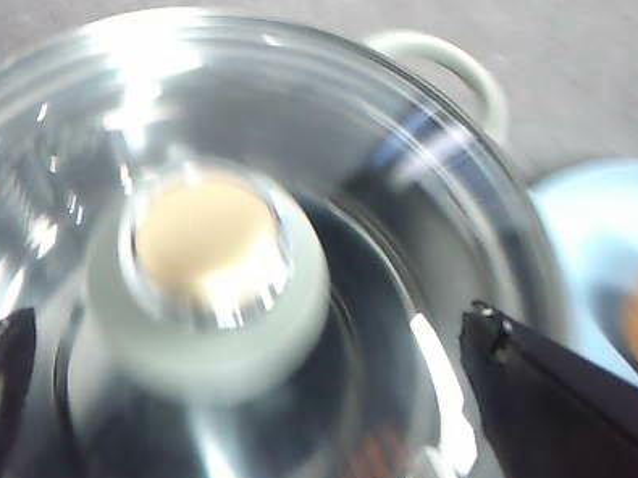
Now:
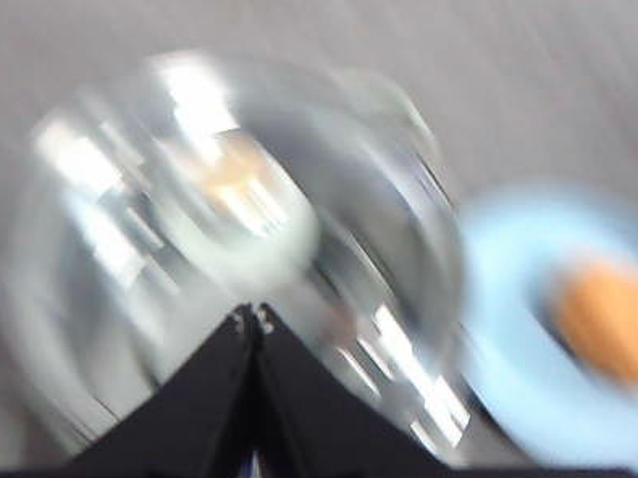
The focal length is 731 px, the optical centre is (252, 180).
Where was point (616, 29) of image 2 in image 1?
out of view
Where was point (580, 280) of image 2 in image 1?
out of view
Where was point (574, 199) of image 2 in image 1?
out of view
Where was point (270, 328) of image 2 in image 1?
on the gripper
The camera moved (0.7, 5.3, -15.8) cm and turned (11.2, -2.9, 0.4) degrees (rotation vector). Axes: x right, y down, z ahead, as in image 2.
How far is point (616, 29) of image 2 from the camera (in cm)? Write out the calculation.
Same point in image 1: out of view, so can't triangulate
Estimated depth ≈ 69.1 cm
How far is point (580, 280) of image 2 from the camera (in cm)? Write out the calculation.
Same point in image 1: out of view, so can't triangulate
Estimated depth ≈ 47.4 cm
